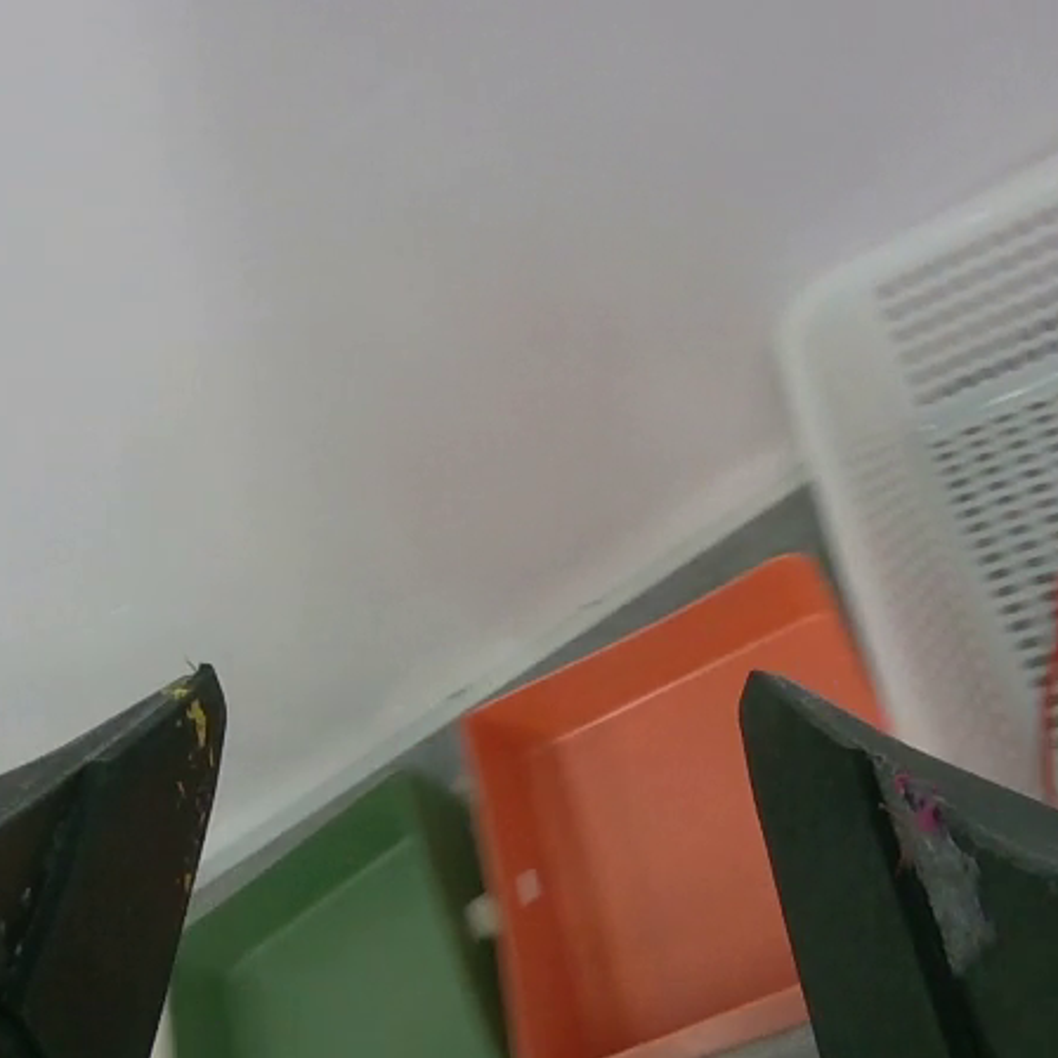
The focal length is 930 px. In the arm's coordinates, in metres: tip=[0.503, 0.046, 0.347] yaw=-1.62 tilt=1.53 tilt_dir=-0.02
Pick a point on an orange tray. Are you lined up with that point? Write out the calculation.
Orange tray: pixel (643, 938)
Going straight down, the gripper lands at: (935, 1028)
Error right in the image ≈ -0.121 m
Error up in the image ≈ 0.055 m
Image right, in the arm's axes = (cos(yaw), sin(yaw)) = (cos(-1.62), sin(-1.62)) = (-0.049, -0.999)
Image up, in the arm's axes = (-sin(yaw), cos(yaw)) = (0.999, -0.049)
Move = error right × image right + error up × image up = -0.121 × (-0.049, -0.999) + 0.055 × (0.999, -0.049) = (0.061, 0.118) m
Goal = tip + move = (0.503, 0.046) + (0.061, 0.118) = (0.564, 0.164) m
Length of the move = √(0.061² + 0.118²) = 0.133 m
Lined up (within 0.02 m)? 0.133 ≥ 0.02, so no
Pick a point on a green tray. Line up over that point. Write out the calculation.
Green tray: pixel (338, 1009)
Going straight down, the gripper lands at: (935, 1028)
Error right in the image ≈ -0.313 m
Error up in the image ≈ 0.047 m
Image right, in the arm's axes = (cos(yaw), sin(yaw)) = (cos(-1.62), sin(-1.62)) = (-0.049, -0.999)
Image up, in the arm's axes = (-sin(yaw), cos(yaw)) = (0.999, -0.049)
Move = error right × image right + error up × image up = -0.313 × (-0.049, -0.999) + 0.047 × (0.999, -0.049) = (0.062, 0.310) m
Goal = tip + move = (0.503, 0.046) + (0.062, 0.310) = (0.565, 0.356) m
Length of the move = √(0.062² + 0.310²) = 0.316 m
Lined up to begin with (within 0.02 m)? 0.316 ≥ 0.02, so no
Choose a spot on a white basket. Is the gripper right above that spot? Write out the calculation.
White basket: pixel (983, 390)
Going straight down, the gripper lands at: (935, 1028)
Error right in the image ≈ 0.111 m
Error up in the image ≈ 0.287 m
Image right, in the arm's axes = (cos(yaw), sin(yaw)) = (cos(-1.62), sin(-1.62)) = (-0.049, -0.999)
Image up, in the arm's axes = (-sin(yaw), cos(yaw)) = (0.999, -0.049)
Move = error right × image right + error up × image up = 0.111 × (-0.049, -0.999) + 0.287 × (0.999, -0.049) = (0.281, -0.125) m
Goal = tip + move = (0.503, 0.046) + (0.281, -0.125) = (0.784, -0.079) m
Length of the move = √(0.281² + (-0.125)²) = 0.308 m
Lined up (within 0.02 m)? 0.308 ≥ 0.02, so no
